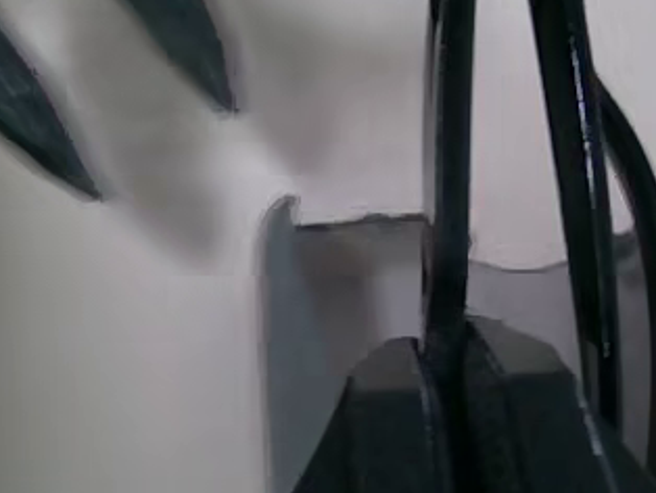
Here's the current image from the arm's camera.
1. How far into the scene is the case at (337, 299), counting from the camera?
22.4 centimeters
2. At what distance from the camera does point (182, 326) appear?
21.8 centimeters
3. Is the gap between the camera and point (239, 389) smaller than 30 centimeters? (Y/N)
Y
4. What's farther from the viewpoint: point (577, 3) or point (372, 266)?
point (372, 266)
